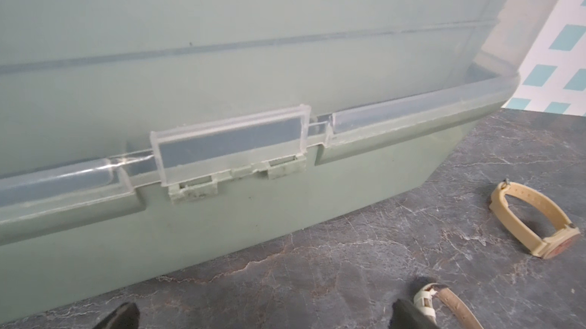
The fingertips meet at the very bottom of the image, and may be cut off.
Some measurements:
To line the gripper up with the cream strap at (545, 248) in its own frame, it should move 9 inches to the right and 2 inches down.
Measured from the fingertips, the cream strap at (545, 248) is 10 inches away.
